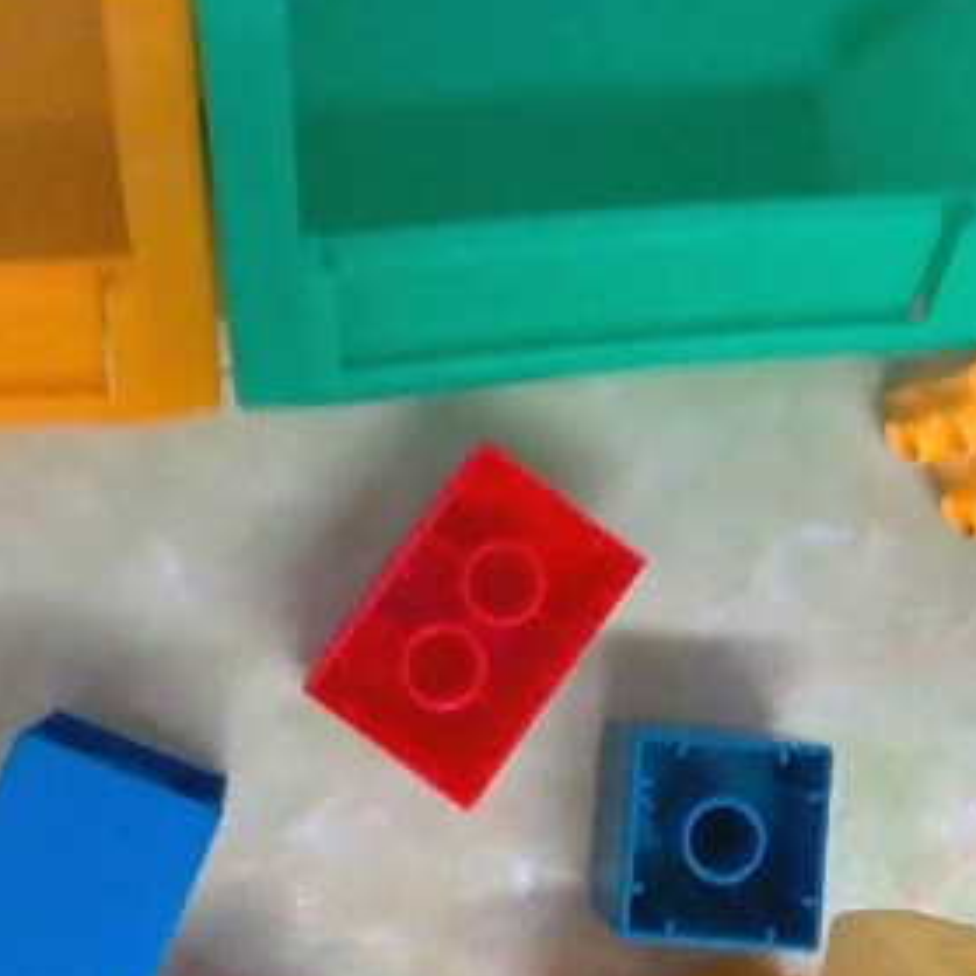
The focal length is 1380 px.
The estimated width of the red lego at (501,585) is 31 millimetres.
The span of the red lego at (501,585) along its longest direction is 47 millimetres.
The camera is separated from the blue brick at (96,827) by 196 millimetres.
The depth of the green container is 242 millimetres.
